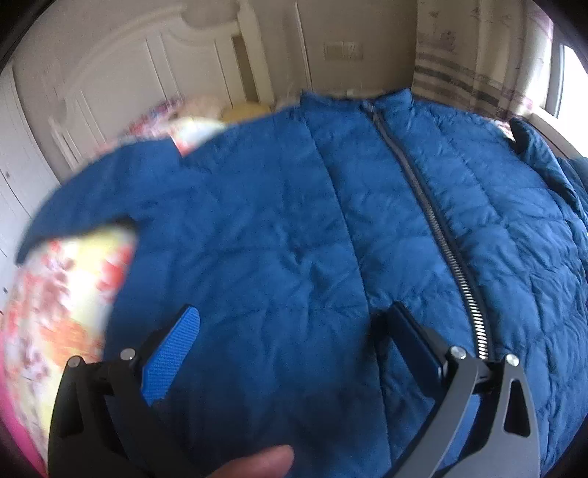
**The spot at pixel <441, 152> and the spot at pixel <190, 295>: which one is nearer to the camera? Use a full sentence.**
Between the spot at pixel <190, 295> and the spot at pixel <441, 152>, the nearer to the camera turns out to be the spot at pixel <190, 295>.

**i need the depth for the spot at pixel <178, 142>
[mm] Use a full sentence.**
In camera coordinates, the spot at pixel <178, 142> has a depth of 323 millimetres.

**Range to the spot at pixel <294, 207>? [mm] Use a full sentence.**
The depth at the spot at pixel <294, 207> is 182 millimetres.

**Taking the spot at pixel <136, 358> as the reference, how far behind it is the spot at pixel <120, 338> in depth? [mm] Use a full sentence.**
Compared with the spot at pixel <136, 358>, the spot at pixel <120, 338> is farther from the lens by 55 millimetres.

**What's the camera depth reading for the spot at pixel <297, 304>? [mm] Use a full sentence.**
From the look of it, the spot at pixel <297, 304> is 127 millimetres from the camera.

